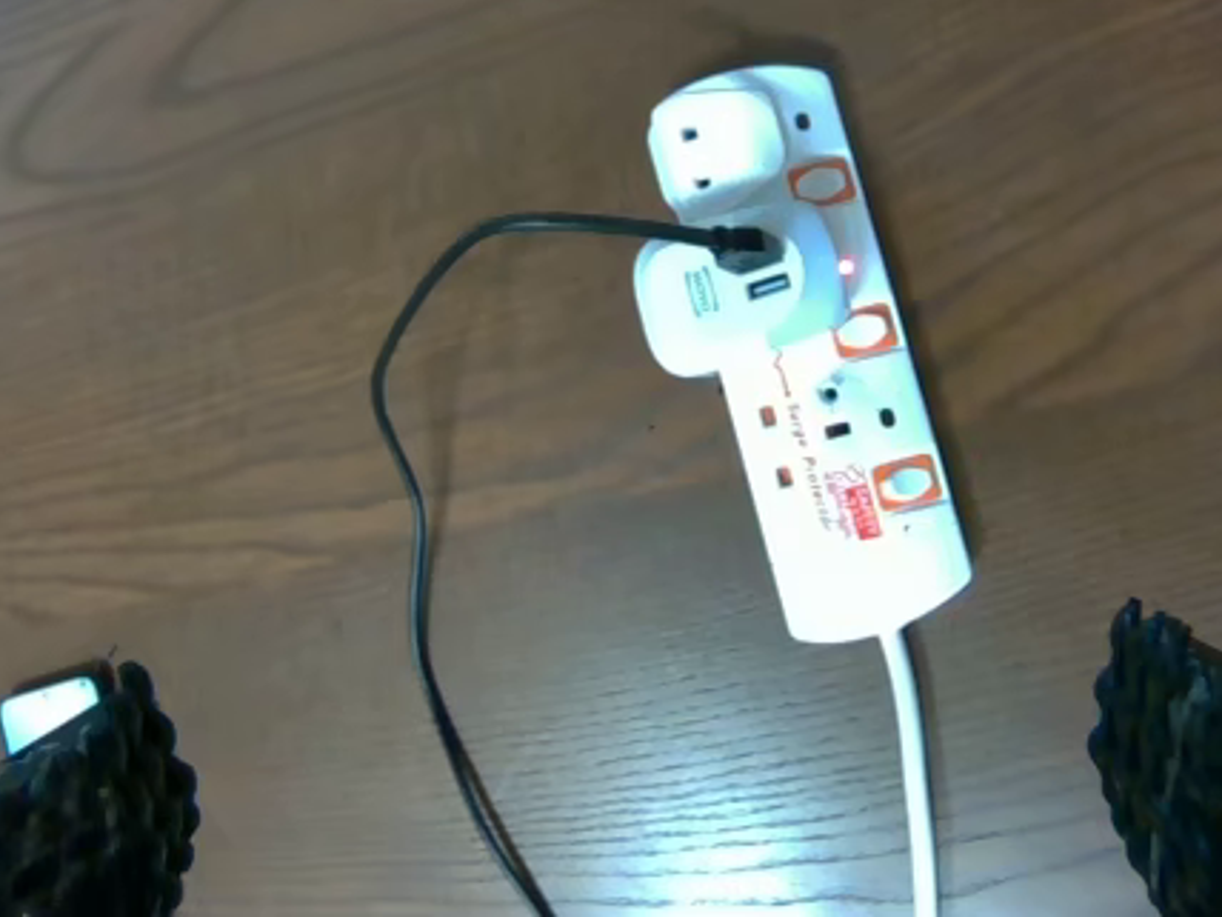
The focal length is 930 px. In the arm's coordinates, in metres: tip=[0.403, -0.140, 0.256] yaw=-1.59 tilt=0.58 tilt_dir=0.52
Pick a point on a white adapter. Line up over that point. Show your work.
White adapter: at (783, 327)
Spot straight below the gripper: (831, 543)
Gap right in the image ~ -0.011 m
Gap up in the image ~ 0.071 m
Image right, in the arm's axes = (cos(yaw), sin(yaw)) = (cos(-1.59), sin(-1.59)) = (-0.019, -1.000)
Image up, in the arm's axes = (-sin(yaw), cos(yaw)) = (1.000, -0.019)
Move = gap right * image right + gap up * image up = -0.011 * (-0.019, -1.000) + 0.071 * (1.000, -0.019) = (0.071, 0.010) m
Target = tip + move = (0.403, -0.140) + (0.071, 0.010) = (0.474, -0.130) m
Distance to move = sqrt(0.071**2 + 0.010**2) = 0.072 m
Lined up already (within 0.02 m)? 0.072 >= 0.02, so no
